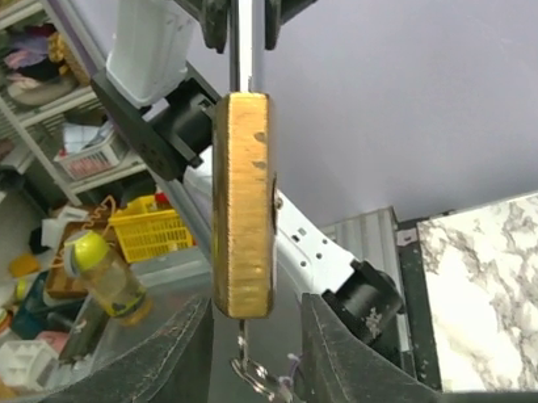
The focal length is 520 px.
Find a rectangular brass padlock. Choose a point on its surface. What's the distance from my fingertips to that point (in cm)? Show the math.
Where the fingertips would meet: at (256, 306), depth: about 14.9 cm
Rectangular brass padlock: at (243, 146), depth: about 11.5 cm
Ahead = object depth - fingertip depth = 11.5 - 14.9 = -3.4 cm
Right of the fingertips: about -0.2 cm
Down from the fingertips: about -4.0 cm
Total distance = sqrt(ahead^2 + right^2 + down^2) = sqrt((-3.4)^2 + (-0.2)^2 + (-4.0)^2) = 5.3 cm
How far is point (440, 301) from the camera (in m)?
0.654
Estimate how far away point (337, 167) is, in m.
0.787
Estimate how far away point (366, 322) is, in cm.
51.6
